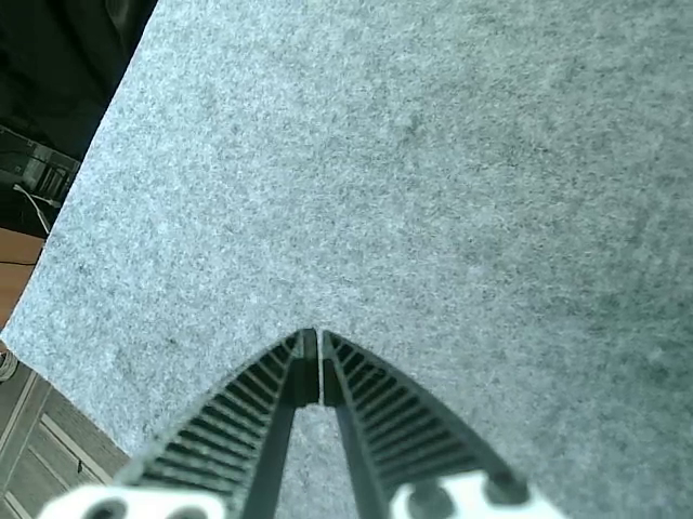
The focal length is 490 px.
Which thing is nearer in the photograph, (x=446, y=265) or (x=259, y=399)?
(x=259, y=399)

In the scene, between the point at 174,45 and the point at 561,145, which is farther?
the point at 174,45

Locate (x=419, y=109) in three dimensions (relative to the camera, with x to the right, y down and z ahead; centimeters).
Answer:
(4.2, -8.4, 27.2)

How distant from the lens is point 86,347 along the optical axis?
1.128 ft

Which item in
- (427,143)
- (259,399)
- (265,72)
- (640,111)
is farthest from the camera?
(265,72)

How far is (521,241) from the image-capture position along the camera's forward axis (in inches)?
9.31

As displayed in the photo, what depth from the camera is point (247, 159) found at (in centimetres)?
31.8

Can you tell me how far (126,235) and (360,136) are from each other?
185 mm

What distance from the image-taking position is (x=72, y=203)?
0.382m

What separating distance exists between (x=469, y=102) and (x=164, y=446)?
0.758 ft

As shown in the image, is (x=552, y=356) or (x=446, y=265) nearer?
(x=552, y=356)

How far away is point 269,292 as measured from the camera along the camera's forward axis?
29.1 cm

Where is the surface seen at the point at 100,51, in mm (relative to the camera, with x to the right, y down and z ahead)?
(-287, -245, 575)

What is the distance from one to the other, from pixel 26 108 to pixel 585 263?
78.9cm

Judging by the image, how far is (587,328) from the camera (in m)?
0.218

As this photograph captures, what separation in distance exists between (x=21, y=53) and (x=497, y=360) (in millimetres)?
669

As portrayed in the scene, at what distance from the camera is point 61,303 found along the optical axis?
1.193 feet

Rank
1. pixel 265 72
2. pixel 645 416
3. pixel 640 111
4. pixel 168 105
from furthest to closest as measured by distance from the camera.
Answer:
pixel 168 105 → pixel 265 72 → pixel 640 111 → pixel 645 416

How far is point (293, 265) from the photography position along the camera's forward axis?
11.32 inches

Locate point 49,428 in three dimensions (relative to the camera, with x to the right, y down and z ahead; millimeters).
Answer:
(-750, 429, 1244)

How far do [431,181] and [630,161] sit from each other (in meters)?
0.092

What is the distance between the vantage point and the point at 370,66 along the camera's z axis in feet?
0.955
